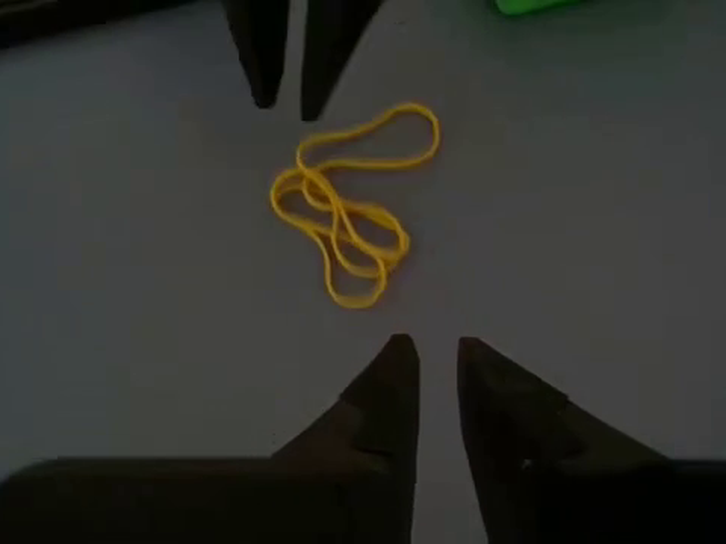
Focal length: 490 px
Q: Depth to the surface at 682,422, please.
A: About 17.5 cm
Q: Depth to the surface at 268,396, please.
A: About 19.6 cm
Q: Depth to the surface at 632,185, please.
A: About 22.7 cm
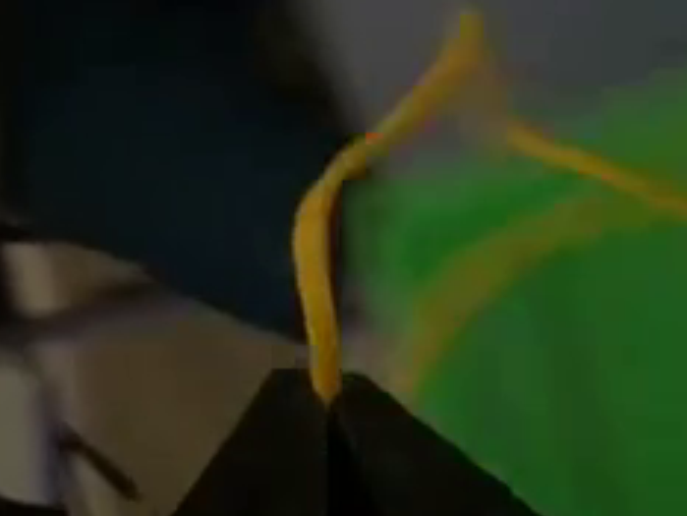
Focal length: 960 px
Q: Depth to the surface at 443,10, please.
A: About 25.5 cm
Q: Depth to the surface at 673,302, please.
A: About 22.5 cm
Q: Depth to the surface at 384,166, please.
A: About 28.0 cm
